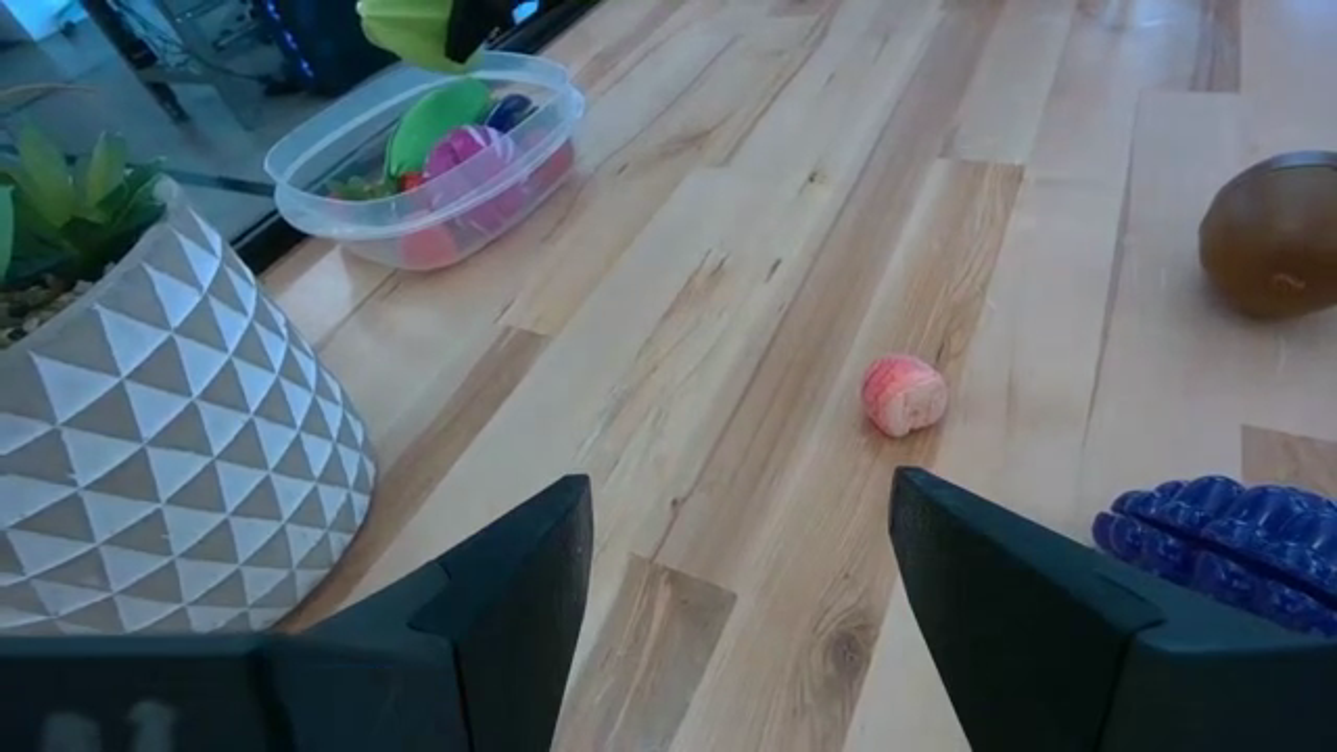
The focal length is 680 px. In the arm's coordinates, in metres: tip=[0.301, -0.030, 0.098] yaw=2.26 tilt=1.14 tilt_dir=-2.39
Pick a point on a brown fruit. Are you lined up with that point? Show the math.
Brown fruit: pixel (1269, 222)
Where the gripper would land if it went straight down: (770, 732)
Error right in the image ≈ 0.182 m
Error up in the image ≈ 0.131 m
Image right, in the arm's axes = (cos(yaw), sin(yaw)) = (cos(2.26), sin(2.26)) = (-0.636, 0.772)
Image up, in the arm's axes = (-sin(yaw), cos(yaw)) = (-0.772, -0.636)
Move = error right × image right + error up × image up = 0.182 × (-0.636, 0.772) + 0.131 × (-0.772, -0.636) = (-0.217, 0.057) m
New position = tip + move = (0.301, -0.030) + (-0.217, 0.057) = (0.084, 0.027) m
Distance to move = √((-0.217)² + 0.057²) = 0.224 m
Lined up (within 0.02 m)? 0.224 ≥ 0.02, so no
